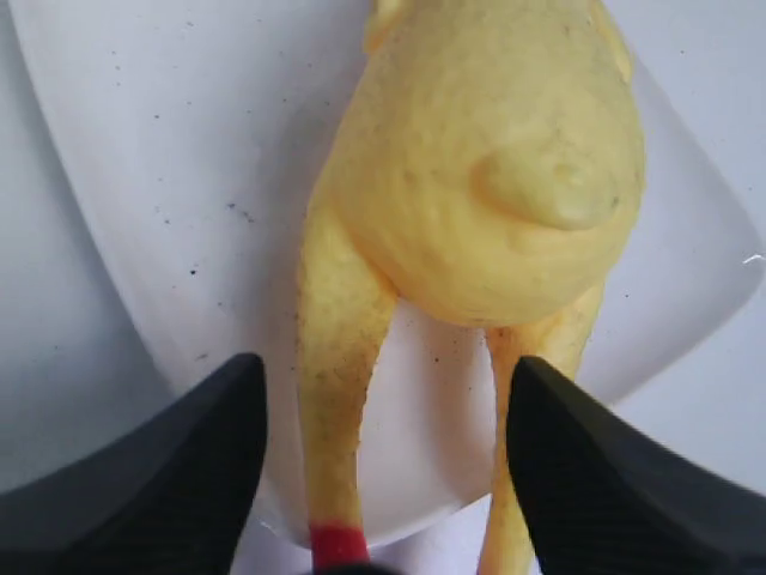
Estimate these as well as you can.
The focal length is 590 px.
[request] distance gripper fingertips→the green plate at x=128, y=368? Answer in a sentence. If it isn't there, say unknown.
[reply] unknown
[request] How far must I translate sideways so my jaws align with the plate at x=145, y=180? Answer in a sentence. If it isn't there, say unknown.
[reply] The lateral shift required before the jaws line up with the plate at x=145, y=180 is 73 millimetres to the left.
